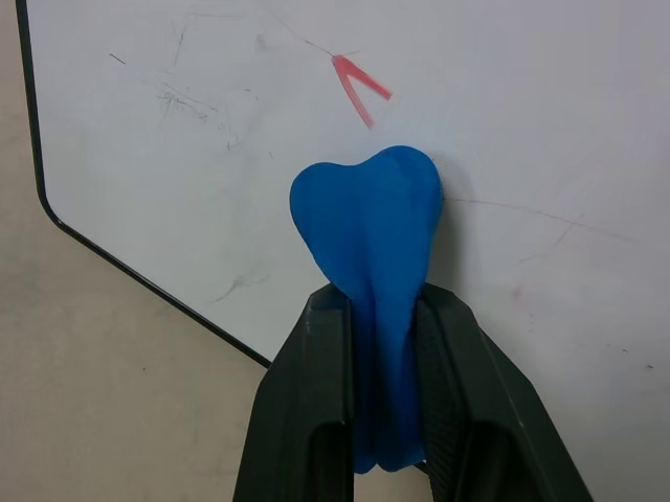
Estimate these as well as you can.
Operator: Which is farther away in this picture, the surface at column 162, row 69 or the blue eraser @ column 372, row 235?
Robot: The surface at column 162, row 69
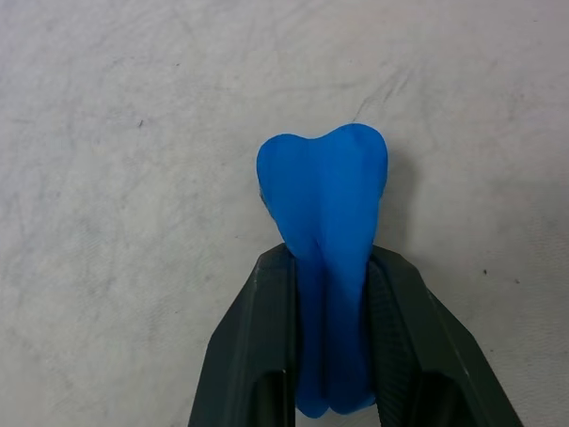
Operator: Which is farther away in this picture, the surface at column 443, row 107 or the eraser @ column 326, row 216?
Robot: The surface at column 443, row 107
